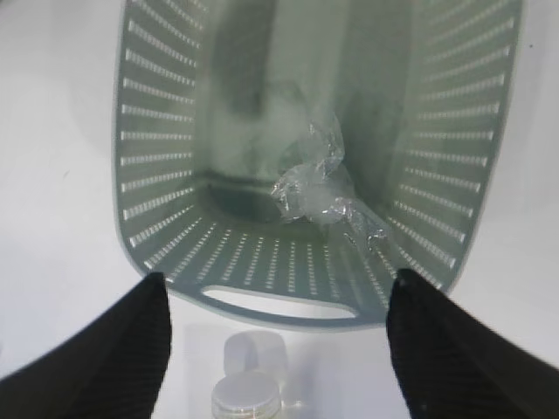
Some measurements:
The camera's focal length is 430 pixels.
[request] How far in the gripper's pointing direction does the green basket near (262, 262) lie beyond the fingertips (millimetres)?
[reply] 95
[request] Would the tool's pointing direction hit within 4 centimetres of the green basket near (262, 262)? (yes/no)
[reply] no
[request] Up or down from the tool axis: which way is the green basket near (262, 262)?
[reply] down
